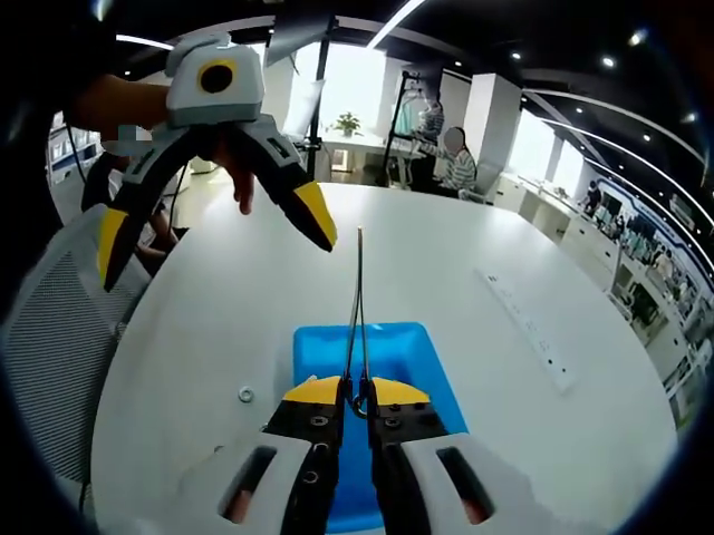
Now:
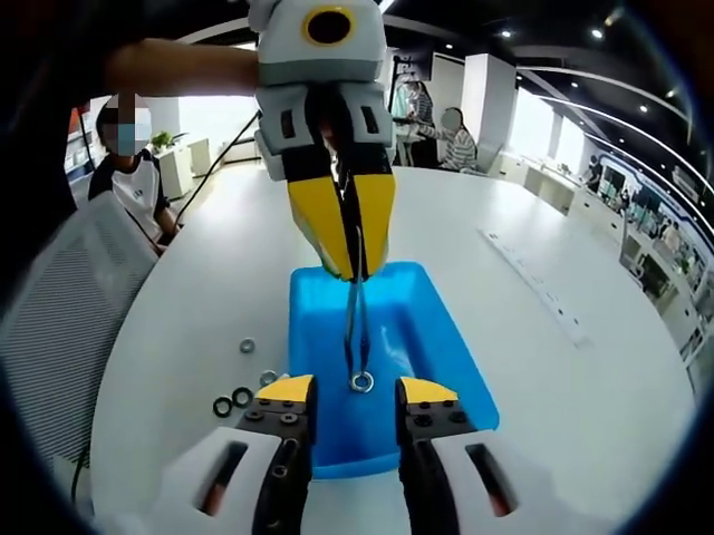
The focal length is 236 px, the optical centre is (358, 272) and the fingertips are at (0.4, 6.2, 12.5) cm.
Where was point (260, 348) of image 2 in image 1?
[259, 397]
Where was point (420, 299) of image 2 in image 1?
[417, 354]
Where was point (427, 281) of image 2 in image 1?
[426, 337]
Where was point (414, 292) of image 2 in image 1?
[413, 349]
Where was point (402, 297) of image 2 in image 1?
[401, 352]
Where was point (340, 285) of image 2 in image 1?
[339, 343]
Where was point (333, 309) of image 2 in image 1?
[332, 364]
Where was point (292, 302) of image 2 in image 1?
[296, 355]
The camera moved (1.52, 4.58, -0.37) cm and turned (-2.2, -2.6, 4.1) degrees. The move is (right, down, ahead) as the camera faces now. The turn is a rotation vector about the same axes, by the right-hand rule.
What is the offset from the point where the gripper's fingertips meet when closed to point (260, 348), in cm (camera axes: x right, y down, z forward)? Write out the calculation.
Match in image 1: (259, 397)
Lens distortion: too large to triangulate
Depth by eye: about 19.5 cm
Right of the camera: about -9.0 cm
Down from the camera: about 6.9 cm
Offset = (right, down, depth) - fingertips = (-9.0, 6.9, 19.5) - (0.4, 6.2, 12.5) = (-9.4, 0.7, 7.0) cm
Between the fingers? no
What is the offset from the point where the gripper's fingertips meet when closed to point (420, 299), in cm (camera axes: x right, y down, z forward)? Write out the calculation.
Match in image 1: (417, 354)
Lens distortion: too large to triangulate
Depth by eye: about 21.5 cm
Right of the camera = (x - centre x) * depth / focal length = (420 - 358) * 21.5 / 236 = 5.6 cm
Down from the camera = (y - centre y) * depth / focal length = (299 - 272) * 21.5 / 236 = 2.5 cm
Offset = (right, down, depth) - fingertips = (5.6, 2.5, 21.5) - (0.4, 6.2, 12.5) = (5.2, -3.7, 9.0) cm
Between the fingers? no
